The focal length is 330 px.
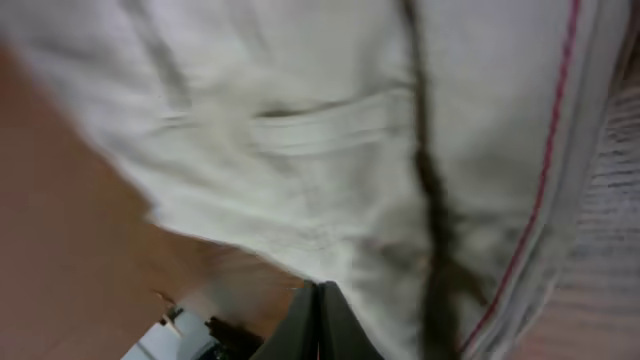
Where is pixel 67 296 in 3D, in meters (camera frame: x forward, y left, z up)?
(0.816, 0.635, -0.300)

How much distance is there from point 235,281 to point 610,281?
304mm

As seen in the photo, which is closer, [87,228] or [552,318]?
[552,318]

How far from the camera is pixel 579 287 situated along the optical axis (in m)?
0.095

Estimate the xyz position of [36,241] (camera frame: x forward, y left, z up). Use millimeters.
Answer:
(757, 662, -148)

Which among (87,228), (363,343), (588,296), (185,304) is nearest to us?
(363,343)

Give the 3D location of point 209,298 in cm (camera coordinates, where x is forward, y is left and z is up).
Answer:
(48.4, 16.1, -18.0)

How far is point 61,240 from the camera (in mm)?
793

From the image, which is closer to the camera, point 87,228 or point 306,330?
point 306,330

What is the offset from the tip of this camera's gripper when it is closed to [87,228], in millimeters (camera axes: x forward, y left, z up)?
(732, 590, -93)

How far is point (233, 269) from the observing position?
31.3cm

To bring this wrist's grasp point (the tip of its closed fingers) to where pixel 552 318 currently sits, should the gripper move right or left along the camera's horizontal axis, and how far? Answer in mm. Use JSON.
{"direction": "right", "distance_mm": 79}

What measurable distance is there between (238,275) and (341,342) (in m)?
0.272

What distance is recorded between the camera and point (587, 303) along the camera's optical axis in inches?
3.76

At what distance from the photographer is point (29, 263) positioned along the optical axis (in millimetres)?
751

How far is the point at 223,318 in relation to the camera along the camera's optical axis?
50.9 cm

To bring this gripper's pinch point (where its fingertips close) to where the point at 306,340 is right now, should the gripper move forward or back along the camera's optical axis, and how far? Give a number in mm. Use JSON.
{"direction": "back", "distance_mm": 34}

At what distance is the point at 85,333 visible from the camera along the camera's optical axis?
854 millimetres

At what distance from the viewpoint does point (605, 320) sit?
0.311ft

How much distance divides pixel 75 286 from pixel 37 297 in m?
0.075

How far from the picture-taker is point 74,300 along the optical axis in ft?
2.718

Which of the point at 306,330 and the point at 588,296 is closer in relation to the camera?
the point at 306,330

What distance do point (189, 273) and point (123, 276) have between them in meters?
0.580

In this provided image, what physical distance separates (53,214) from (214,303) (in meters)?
0.576

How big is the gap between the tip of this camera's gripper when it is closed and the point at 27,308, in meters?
0.989

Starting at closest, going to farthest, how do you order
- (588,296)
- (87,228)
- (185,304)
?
(588,296) < (185,304) < (87,228)

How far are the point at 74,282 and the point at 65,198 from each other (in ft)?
0.725
